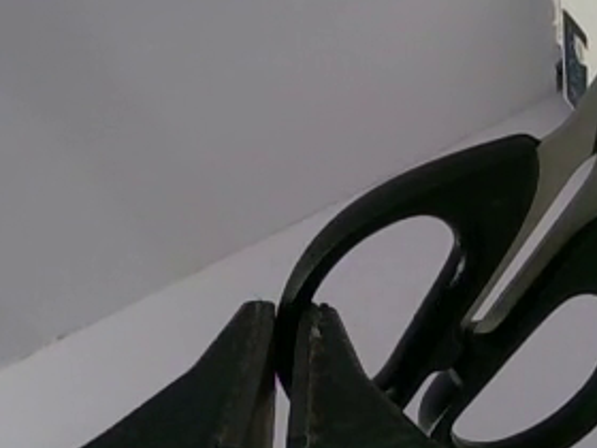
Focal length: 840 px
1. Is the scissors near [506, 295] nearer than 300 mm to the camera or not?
Yes.
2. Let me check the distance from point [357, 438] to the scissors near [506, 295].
70 mm.
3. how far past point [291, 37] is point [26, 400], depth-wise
174 mm.
